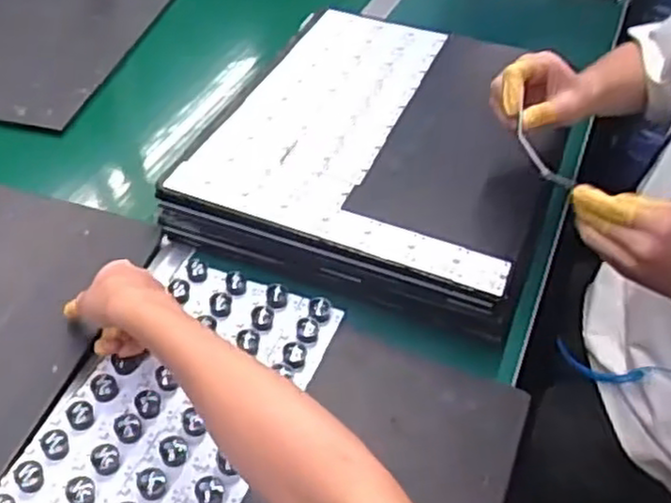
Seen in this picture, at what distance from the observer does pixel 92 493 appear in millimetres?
537

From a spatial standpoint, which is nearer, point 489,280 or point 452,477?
point 452,477

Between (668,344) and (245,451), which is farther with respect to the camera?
(668,344)

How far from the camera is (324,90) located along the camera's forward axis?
2.955 feet

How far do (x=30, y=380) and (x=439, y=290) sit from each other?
1.257 feet

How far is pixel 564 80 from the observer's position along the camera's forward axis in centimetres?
73.0

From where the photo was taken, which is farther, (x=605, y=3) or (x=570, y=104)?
(x=605, y=3)

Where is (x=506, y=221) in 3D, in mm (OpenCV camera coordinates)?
(162, -27, 738)

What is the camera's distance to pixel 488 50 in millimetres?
1153

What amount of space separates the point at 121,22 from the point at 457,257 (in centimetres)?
72.5

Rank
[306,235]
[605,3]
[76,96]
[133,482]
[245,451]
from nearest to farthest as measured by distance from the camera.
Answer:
[245,451] < [133,482] < [306,235] < [76,96] < [605,3]

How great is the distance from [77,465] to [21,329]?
0.161 meters

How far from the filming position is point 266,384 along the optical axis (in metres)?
0.447

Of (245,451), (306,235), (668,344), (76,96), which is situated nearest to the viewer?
(245,451)

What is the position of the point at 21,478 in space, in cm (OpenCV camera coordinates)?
(-24.7, 17.8, 53.0)

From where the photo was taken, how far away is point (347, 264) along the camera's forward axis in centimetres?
71.4

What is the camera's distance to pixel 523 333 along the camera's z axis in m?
0.738

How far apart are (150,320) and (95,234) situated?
290 mm

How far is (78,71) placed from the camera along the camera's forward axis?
101.8 cm

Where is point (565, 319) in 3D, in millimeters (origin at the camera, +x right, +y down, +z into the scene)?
(276, 85, 931)

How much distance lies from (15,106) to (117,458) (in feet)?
1.894

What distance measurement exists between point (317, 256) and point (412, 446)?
207 mm

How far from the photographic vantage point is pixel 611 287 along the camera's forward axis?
2.838 feet
